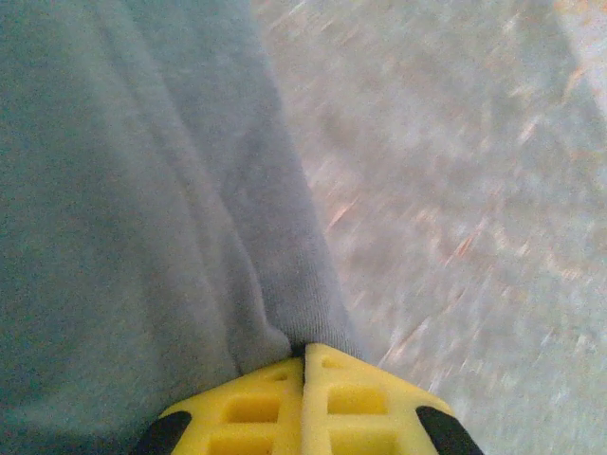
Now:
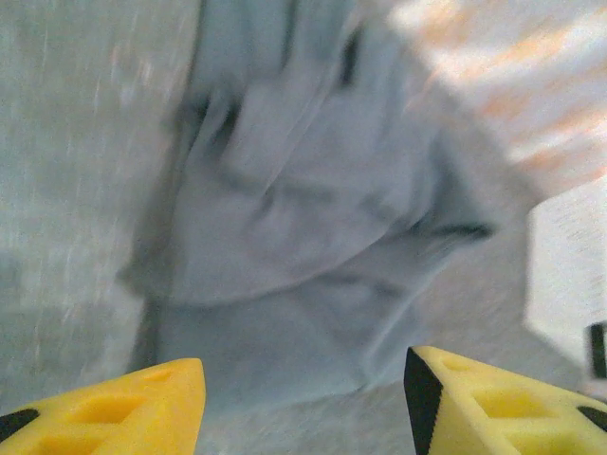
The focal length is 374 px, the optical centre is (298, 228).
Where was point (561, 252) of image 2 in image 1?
out of view
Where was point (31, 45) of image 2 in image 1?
out of view
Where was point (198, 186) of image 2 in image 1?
out of view
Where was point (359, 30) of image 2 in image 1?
out of view
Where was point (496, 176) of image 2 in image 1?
out of view
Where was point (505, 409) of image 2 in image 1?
on the gripper
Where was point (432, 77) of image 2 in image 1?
[578, 79]
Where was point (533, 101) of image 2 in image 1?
out of view
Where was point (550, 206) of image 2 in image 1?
out of view
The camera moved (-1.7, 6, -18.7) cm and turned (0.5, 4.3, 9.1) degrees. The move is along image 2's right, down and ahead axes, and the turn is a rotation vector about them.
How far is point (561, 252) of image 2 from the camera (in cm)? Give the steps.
Match in image 1: out of view, so can't triangulate
Estimated depth ≈ 50.0 cm
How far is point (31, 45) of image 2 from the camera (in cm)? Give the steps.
Match in image 1: out of view, so can't triangulate
Estimated depth ≈ 17.7 cm
